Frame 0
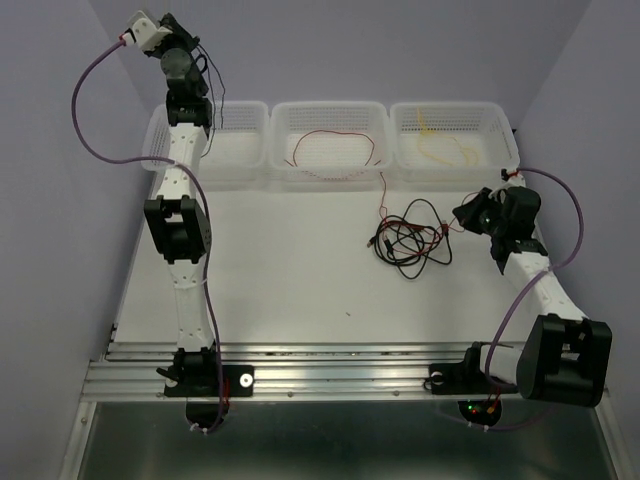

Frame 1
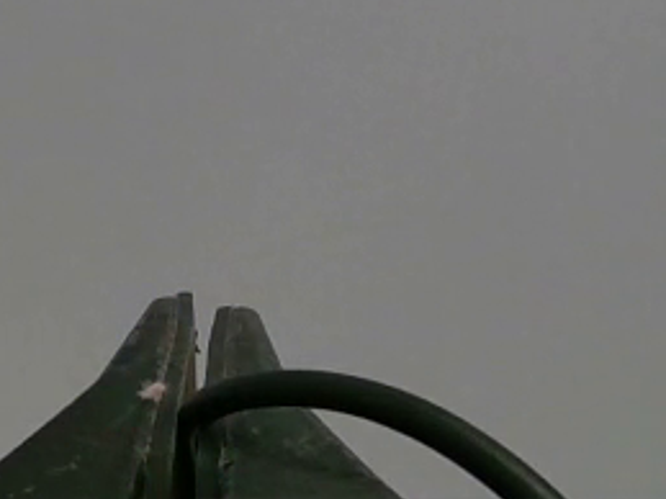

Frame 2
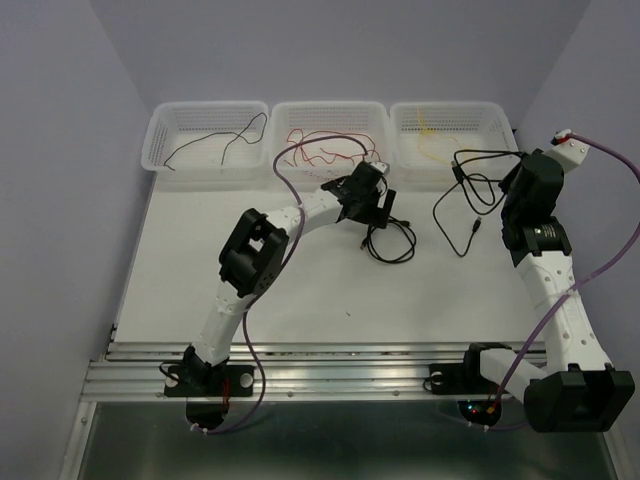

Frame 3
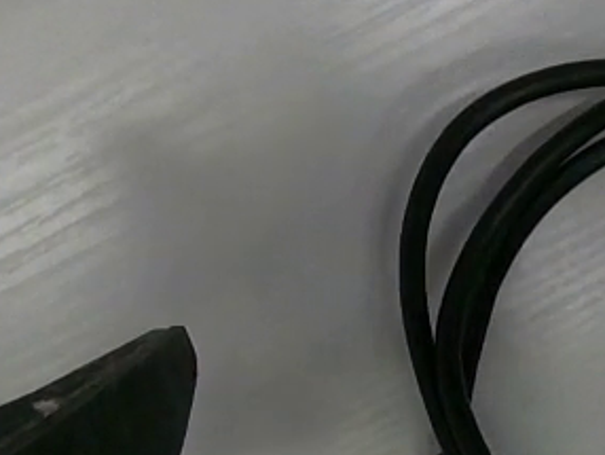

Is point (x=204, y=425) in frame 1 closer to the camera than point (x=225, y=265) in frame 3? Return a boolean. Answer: True
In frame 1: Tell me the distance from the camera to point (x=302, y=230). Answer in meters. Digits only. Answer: 0.260
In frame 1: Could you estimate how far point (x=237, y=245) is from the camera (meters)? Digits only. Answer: 0.263
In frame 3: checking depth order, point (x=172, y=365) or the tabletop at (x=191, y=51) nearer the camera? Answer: point (x=172, y=365)
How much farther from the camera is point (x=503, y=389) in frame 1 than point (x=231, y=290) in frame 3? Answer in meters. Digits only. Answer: 0.089
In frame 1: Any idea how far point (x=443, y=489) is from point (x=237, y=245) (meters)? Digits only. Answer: 0.086
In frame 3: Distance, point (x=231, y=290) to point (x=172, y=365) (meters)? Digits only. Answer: 0.036
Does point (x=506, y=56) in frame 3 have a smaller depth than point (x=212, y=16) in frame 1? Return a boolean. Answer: True
